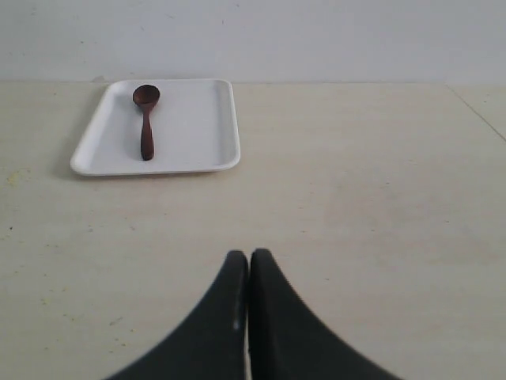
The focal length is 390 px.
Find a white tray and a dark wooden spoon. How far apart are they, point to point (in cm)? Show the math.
White tray: pixel (194, 122), depth ~ 54.9 cm
Dark wooden spoon: pixel (146, 95), depth ~ 58.6 cm
Offset in the image plane ~ 8.8 cm
Depth offset = 58.6 - 54.9 = 3.7 cm
Total distance = sqrt(offset in the image plane**2 + depth offset**2) = sqrt(8.8**2 + 3.7**2) = 9.5 cm
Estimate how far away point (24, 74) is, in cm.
65.0
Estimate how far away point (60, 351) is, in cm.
28.0
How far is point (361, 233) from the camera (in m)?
0.38
